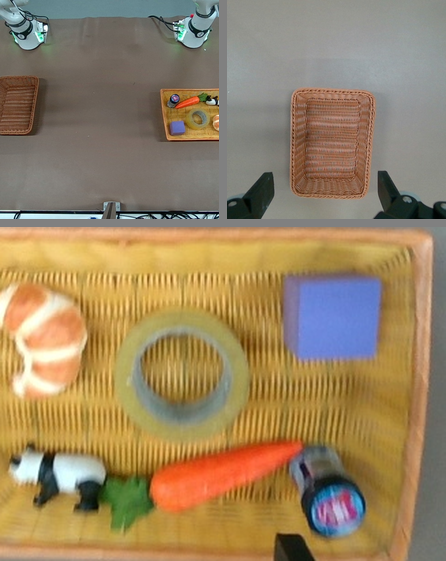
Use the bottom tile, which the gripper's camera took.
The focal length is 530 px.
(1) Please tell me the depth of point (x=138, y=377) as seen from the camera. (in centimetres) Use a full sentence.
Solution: From the viewpoint of this photo, point (x=138, y=377) is 45.4 centimetres away.
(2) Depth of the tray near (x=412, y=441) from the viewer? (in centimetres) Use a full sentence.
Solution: Seen from the camera, the tray near (x=412, y=441) lies at a depth of 44.5 centimetres.
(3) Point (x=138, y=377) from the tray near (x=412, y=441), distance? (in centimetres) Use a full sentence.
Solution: The tray near (x=412, y=441) lies at a distance from point (x=138, y=377) of about 22.9 centimetres.
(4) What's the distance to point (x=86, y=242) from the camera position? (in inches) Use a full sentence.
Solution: From the viewpoint of this photo, point (x=86, y=242) is 15.5 inches away.
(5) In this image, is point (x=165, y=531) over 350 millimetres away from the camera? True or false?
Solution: True.
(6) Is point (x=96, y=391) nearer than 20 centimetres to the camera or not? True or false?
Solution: False.
